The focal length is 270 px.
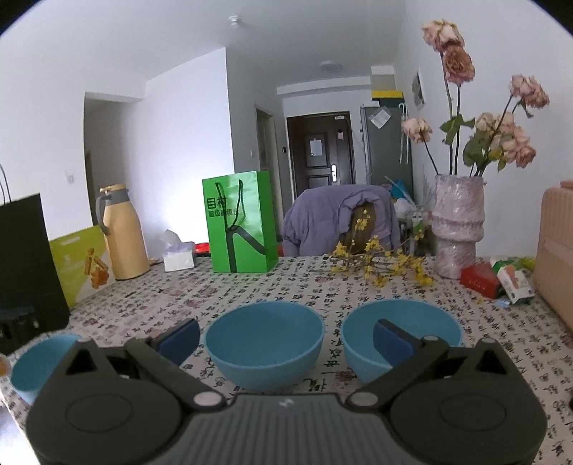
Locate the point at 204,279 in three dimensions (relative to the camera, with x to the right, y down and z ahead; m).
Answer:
(-0.243, 0.061, 0.757)

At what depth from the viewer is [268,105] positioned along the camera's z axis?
4018 millimetres

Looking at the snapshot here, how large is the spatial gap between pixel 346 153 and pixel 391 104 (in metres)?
2.053

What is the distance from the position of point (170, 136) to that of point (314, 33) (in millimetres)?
2348

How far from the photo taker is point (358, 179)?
15.894ft

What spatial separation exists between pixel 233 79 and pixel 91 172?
3119mm

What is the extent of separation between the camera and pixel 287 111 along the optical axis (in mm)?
4802

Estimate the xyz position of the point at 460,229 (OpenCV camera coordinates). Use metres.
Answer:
(0.403, -0.067, 0.527)

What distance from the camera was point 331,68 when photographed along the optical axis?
140.09 inches

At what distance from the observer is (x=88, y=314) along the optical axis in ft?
1.829

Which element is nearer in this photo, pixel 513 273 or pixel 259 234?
pixel 513 273

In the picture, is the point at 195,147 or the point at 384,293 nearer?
the point at 384,293

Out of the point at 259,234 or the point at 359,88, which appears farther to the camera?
the point at 359,88

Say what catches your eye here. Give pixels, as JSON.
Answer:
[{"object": "tan case", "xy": [554, 250]}]

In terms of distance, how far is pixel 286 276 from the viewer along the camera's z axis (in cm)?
71.2

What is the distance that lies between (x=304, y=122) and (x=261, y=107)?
1339 mm

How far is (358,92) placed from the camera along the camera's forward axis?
14.010 ft

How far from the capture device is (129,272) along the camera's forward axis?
80.6 centimetres
